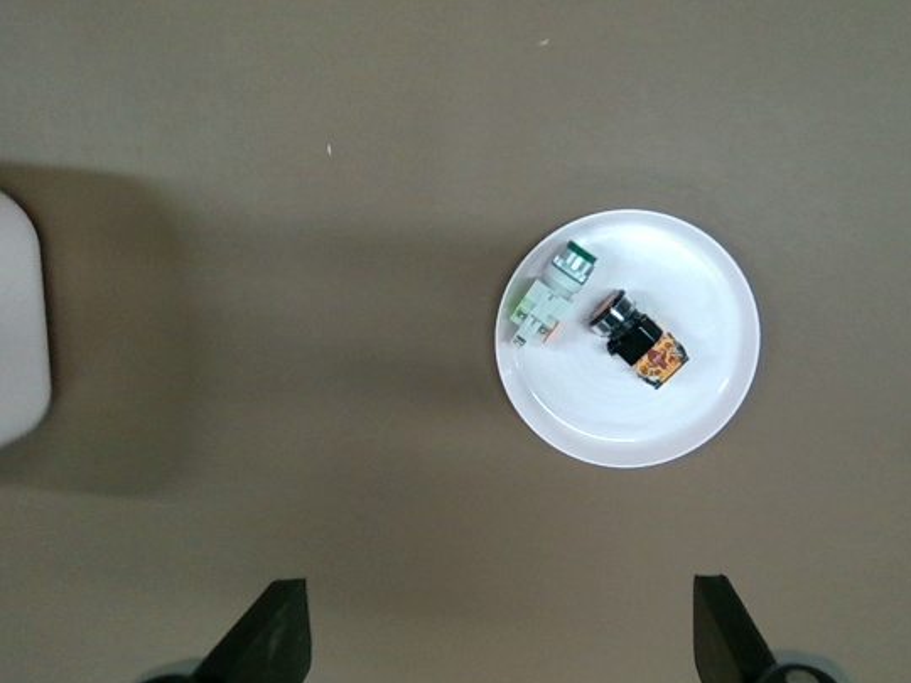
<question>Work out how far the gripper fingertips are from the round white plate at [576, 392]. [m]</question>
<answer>approx. 0.322 m</answer>
